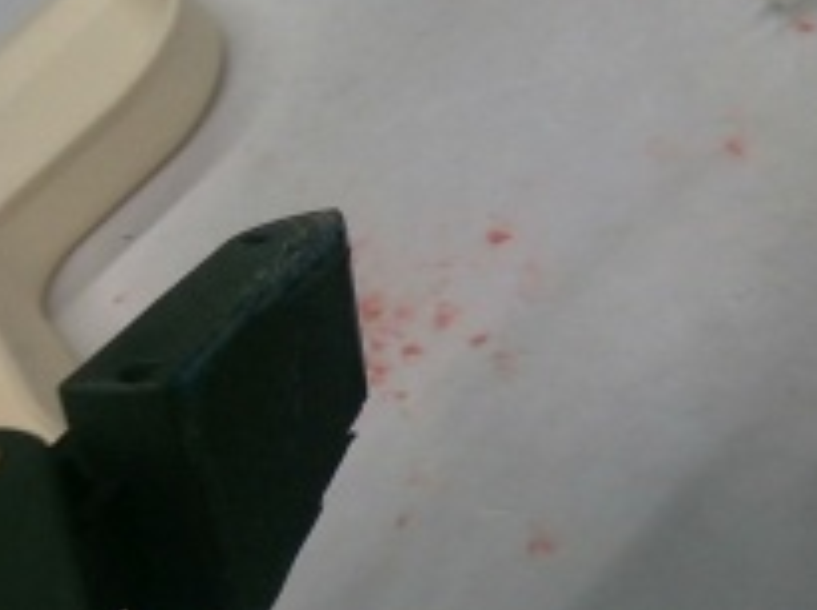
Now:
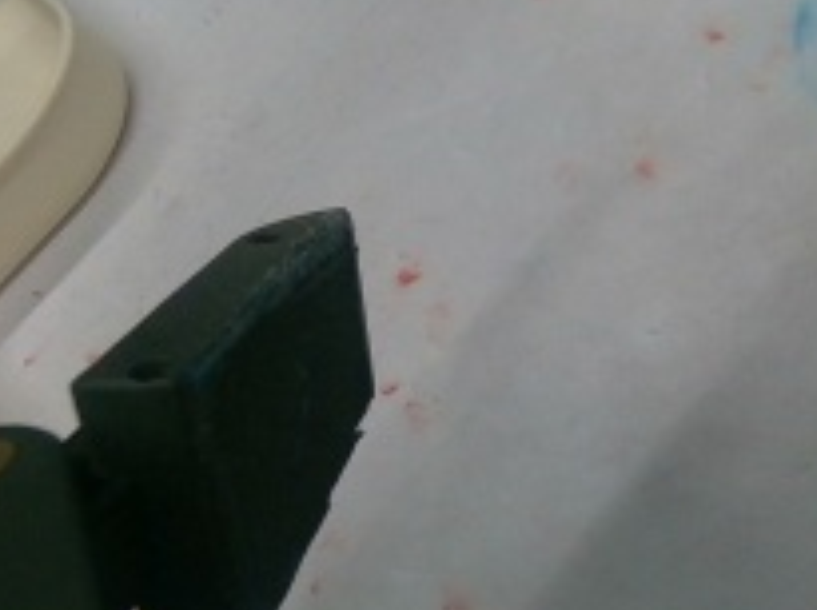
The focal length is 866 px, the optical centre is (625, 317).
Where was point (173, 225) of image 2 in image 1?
[265, 178]
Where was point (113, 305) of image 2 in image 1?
[204, 249]
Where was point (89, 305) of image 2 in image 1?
[180, 248]
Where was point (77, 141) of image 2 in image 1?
[177, 93]
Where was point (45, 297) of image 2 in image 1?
[136, 239]
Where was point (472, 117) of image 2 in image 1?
[564, 91]
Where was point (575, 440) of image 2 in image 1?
[661, 394]
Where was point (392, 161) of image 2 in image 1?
[484, 128]
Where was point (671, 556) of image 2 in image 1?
[753, 504]
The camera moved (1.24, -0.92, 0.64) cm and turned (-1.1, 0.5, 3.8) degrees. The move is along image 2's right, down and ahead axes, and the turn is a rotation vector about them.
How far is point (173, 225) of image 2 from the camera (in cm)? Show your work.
In image 1: (265, 178)
Lens distortion: small
With the camera's turn undone = (265, 178) rotated by (1.1, -0.5, -3.8) degrees = (246, 185)
Shift in x = 246 − 173 = 73 px
Pixels from centre = 246 − 625 = -379 px
Depth = (focal length × move right − pixels from centre × move ahead) ÷ shift = (866 × 1.24 − (-379) × 0.64) ÷ 73 = (1073.84 − (-242.56)) ÷ 73 = 1316.4 ÷ 73 = 18.0 cm
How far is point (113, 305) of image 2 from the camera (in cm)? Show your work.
In image 1: (204, 249)
Lens distortion: small
With the camera's turn undone = (204, 249) rotated by (1.1, -0.5, -3.8) degrees = (190, 260)
Shift in x = 190 − 113 = 77 px
Pixels from centre = 190 − 625 = -435 px
Depth = (focal length × move right − pixels from centre × move ahead) ÷ shift = (866 × 1.24 − (-435) × 0.64) ÷ 77 = (1073.84 − (-278.4)) ÷ 77 = 1352.24 ÷ 77 = 17.6 cm
